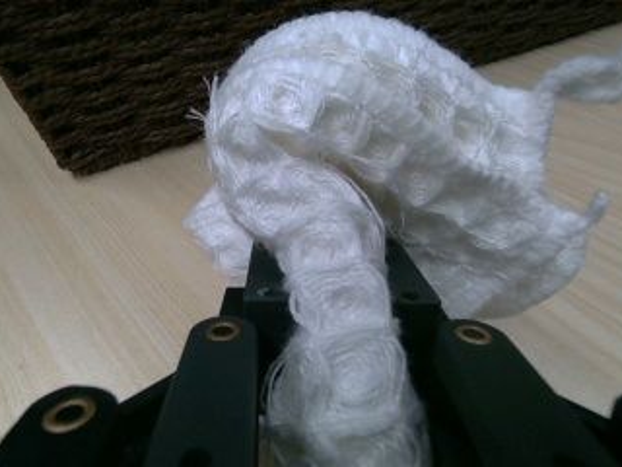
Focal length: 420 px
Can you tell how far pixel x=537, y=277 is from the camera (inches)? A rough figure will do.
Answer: 4 inches from the camera.
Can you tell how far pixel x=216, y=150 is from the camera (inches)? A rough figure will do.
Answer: 3 inches from the camera.
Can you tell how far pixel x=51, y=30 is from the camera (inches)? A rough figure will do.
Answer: 7 inches from the camera.
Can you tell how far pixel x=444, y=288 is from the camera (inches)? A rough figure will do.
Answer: 4 inches from the camera.
